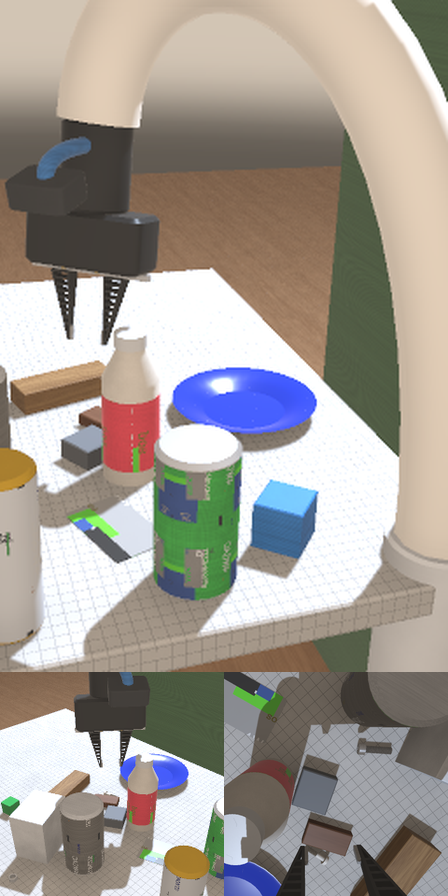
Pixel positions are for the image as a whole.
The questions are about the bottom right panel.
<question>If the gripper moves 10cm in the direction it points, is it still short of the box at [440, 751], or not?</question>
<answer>No</answer>
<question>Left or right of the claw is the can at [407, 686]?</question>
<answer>Right</answer>
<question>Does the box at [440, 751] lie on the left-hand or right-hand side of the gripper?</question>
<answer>Right</answer>
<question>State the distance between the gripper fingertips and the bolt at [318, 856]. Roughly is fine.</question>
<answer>13cm</answer>
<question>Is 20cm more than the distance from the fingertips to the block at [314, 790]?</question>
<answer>Yes</answer>
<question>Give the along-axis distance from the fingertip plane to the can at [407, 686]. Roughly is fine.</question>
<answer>1cm</answer>
